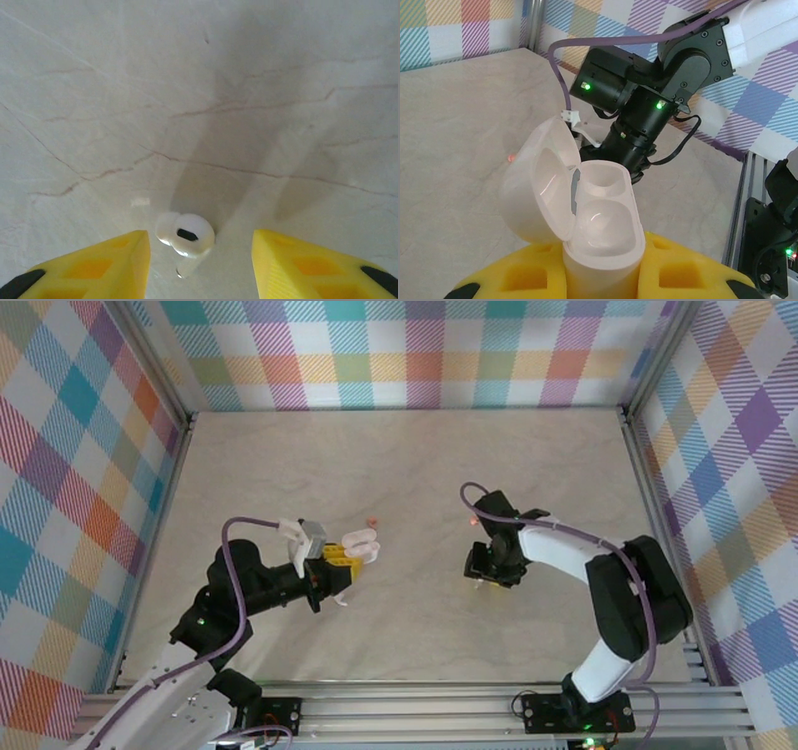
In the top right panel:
Give me the depth of the lid located at (535, 187). I need it in centimetres. Roughly is fine. Spell it out. Six centimetres
Depth-wise, the surface at (791, 216) or the pinkish-white charging case located at (603, 229): which comes first? The pinkish-white charging case located at (603, 229)
Give the depth of the surface at (657, 123) relative to the camera. I need it in centimetres. Roughly is fine. Spell it out. Thirty-three centimetres
How much deeper does the surface at (770, 206) sit in the image than the surface at (759, 51), in centimetres? Roughly is fine. Spell it out. Eighteen centimetres
